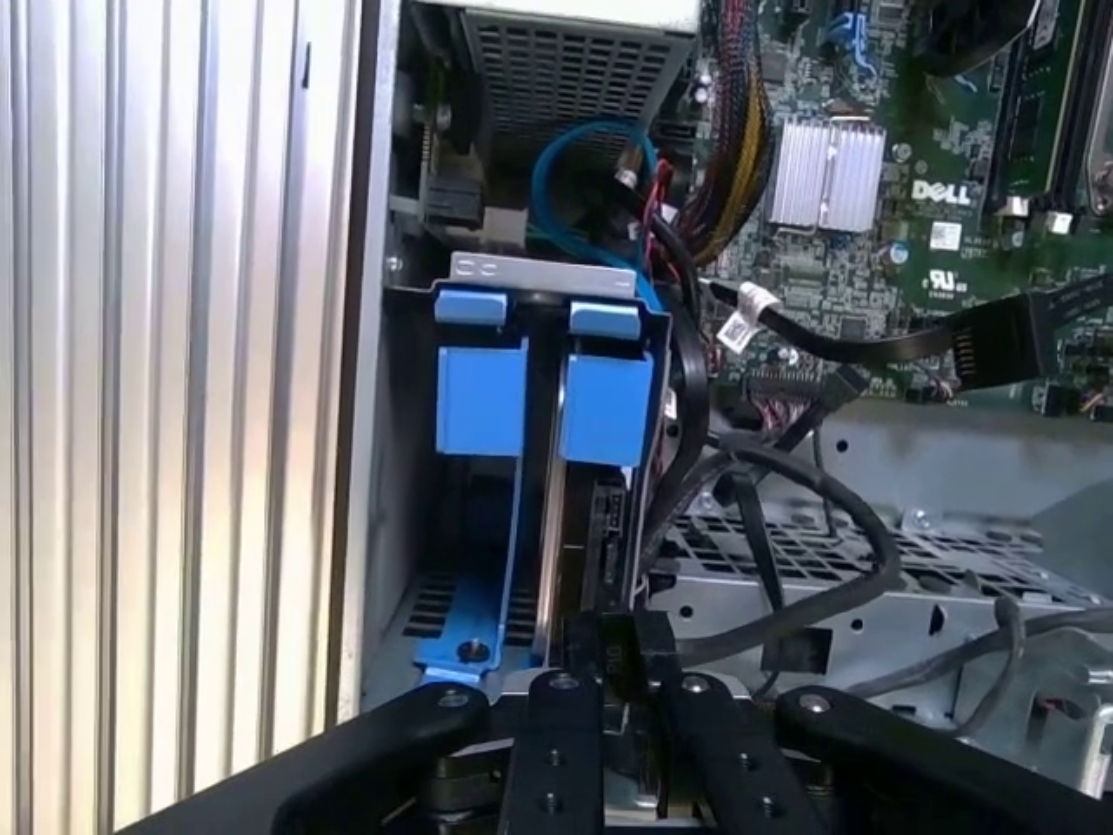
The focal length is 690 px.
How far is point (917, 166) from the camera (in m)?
0.29
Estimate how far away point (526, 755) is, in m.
0.09
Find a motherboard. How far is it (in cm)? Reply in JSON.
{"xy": [967, 227], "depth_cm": 29.8}
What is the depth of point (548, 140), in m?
0.23
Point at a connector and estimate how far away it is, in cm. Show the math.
Pixel: (1002, 340)
Edge pixels: (995, 301), (1011, 383)
Apparent size = sqrt((1011 - 995)^2 + (383 - 301)^2) = 84 px
True size ≈ 1.4 cm
Depth = focal length * true size / apparent size = 690 * 1.4 / 84 = 11.5 cm
